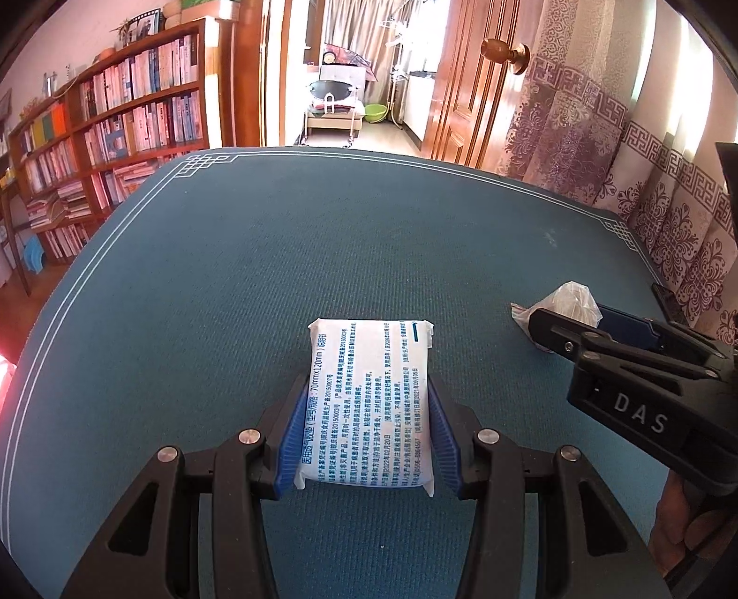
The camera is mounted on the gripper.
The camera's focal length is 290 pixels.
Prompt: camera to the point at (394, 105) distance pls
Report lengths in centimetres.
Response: It's roughly 353.5 centimeters from the lens.

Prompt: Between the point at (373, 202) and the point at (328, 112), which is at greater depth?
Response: That's the point at (328, 112).

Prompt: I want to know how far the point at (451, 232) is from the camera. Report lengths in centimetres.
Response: About 24.3 centimeters.

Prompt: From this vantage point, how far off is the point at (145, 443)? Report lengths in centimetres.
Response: About 10.2 centimeters.

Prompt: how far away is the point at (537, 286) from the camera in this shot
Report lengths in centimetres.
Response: Close to 21.4 centimeters.

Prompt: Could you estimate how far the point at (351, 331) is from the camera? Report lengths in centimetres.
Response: The depth is 12.5 centimeters.

